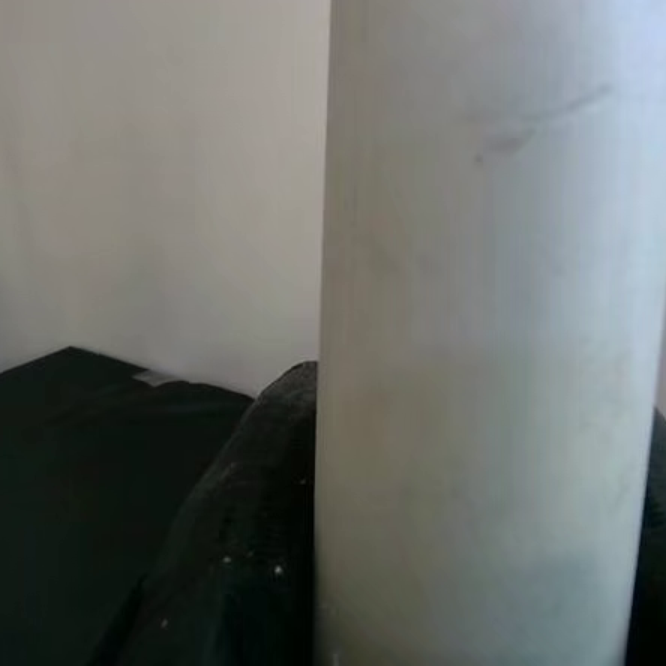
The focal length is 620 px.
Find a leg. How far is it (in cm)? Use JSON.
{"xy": [501, 290], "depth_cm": 5.4}
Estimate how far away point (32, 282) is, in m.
0.823
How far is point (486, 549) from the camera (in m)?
0.054
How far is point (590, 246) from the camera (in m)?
0.054
